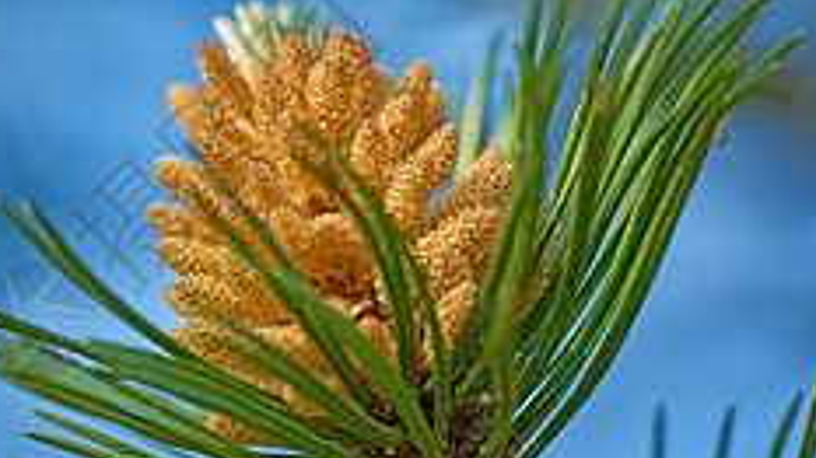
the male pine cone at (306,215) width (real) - 3.9 cm.
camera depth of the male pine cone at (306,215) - 25.6 cm.
